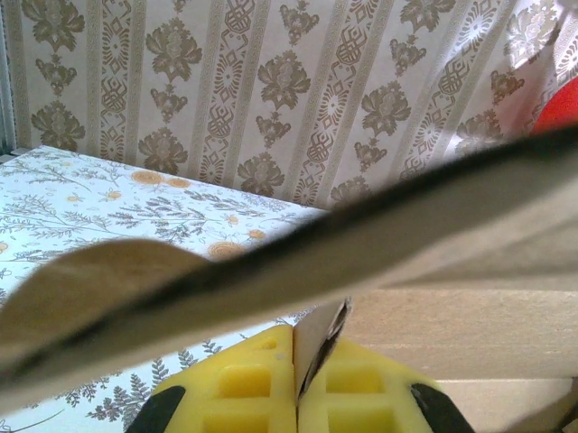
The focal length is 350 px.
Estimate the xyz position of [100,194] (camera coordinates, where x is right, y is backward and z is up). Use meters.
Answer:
(-0.220, -0.401, 0.026)

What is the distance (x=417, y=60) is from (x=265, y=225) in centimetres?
28.5

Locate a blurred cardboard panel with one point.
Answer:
(379, 238)

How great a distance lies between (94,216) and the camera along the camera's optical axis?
1.185ft

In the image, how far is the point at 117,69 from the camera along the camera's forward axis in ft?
1.456

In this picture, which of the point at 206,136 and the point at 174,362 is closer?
the point at 174,362

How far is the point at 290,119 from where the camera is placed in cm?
47.8

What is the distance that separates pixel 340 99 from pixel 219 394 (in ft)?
1.479

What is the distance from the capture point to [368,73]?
0.451 meters

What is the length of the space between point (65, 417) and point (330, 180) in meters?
0.408

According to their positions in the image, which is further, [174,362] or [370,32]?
[370,32]

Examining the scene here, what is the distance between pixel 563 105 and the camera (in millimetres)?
401

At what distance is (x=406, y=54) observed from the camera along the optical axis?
441 mm

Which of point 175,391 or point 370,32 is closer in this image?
point 175,391

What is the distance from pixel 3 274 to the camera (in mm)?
267

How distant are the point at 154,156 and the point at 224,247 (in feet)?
0.694

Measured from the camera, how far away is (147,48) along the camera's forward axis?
0.434 metres

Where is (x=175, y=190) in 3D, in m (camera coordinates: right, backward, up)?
(-0.151, -0.456, 0.034)
